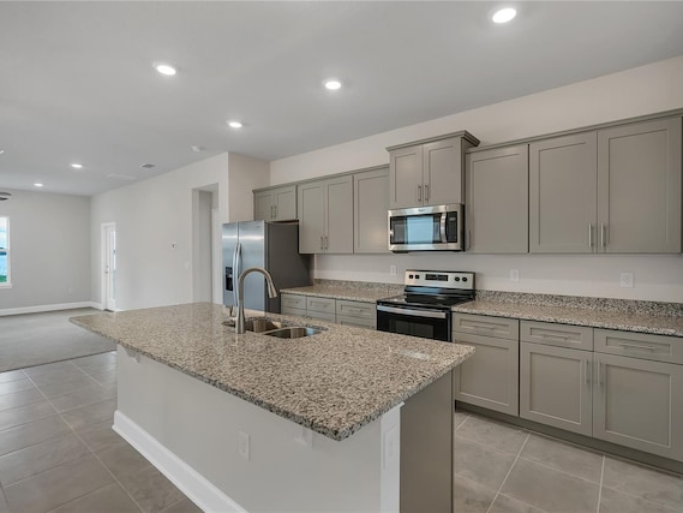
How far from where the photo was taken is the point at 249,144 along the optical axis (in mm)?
4455

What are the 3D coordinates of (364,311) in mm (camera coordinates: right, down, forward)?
(221, 535, 3475)

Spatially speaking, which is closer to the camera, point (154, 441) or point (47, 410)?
point (154, 441)

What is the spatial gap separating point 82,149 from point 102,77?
8.12ft

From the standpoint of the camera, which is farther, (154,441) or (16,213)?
(16,213)

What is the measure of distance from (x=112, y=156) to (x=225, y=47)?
11.7 feet

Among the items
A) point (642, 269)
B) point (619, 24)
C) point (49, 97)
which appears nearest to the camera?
point (619, 24)

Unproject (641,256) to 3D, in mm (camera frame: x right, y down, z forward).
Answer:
(2180, 0, 2607)

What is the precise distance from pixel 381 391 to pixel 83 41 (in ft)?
9.00

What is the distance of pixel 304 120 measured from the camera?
3671mm

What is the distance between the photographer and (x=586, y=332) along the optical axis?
7.75ft

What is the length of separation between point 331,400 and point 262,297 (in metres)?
3.18

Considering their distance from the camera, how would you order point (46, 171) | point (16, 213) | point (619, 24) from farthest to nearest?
point (16, 213), point (46, 171), point (619, 24)

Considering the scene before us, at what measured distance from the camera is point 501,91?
9.84 ft

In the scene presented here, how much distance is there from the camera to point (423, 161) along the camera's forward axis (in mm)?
3298

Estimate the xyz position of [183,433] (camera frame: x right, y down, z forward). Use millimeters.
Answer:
(-909, 1012, 2053)

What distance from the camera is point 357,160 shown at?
4293 millimetres

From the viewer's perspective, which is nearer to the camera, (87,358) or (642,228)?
(642,228)

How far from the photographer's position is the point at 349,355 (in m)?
1.57

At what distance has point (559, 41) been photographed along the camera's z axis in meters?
2.29

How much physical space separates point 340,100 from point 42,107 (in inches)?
108

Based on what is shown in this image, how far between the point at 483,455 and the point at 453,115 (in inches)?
115

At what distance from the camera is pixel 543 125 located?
9.88 feet
